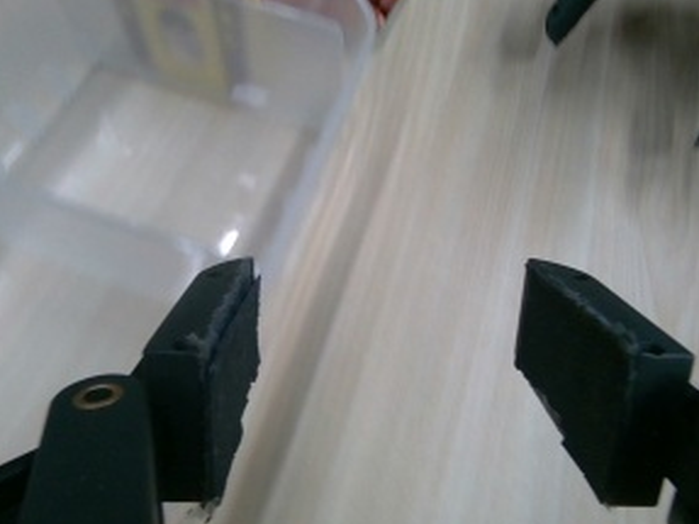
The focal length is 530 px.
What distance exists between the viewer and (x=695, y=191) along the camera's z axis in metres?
0.260

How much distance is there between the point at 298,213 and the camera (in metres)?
0.229

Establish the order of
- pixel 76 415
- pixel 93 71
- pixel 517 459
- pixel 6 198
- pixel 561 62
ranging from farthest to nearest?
1. pixel 561 62
2. pixel 93 71
3. pixel 517 459
4. pixel 6 198
5. pixel 76 415

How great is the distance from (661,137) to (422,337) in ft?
0.571

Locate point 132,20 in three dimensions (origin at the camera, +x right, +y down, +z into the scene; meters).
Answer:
(-0.094, -0.104, 0.227)

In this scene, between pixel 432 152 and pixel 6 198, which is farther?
pixel 432 152

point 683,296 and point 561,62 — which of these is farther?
point 561,62

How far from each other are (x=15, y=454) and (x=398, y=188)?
0.596ft

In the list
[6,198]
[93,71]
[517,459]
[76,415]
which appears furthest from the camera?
[93,71]

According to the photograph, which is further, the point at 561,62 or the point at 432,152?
the point at 561,62

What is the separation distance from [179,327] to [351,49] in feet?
0.578

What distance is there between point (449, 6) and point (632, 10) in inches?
4.46

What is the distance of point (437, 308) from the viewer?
219 millimetres

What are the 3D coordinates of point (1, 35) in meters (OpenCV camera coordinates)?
(-0.137, -0.089, 0.206)

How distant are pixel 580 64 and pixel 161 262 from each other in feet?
0.818

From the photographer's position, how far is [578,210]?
248 millimetres

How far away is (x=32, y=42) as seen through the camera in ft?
0.726

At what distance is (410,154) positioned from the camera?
254 millimetres

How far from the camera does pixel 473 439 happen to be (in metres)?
0.196

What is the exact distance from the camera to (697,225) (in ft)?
0.824

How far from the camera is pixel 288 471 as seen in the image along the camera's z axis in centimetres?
18.5

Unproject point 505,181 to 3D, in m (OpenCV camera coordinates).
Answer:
(0.074, -0.038, 0.252)

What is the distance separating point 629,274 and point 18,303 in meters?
0.254
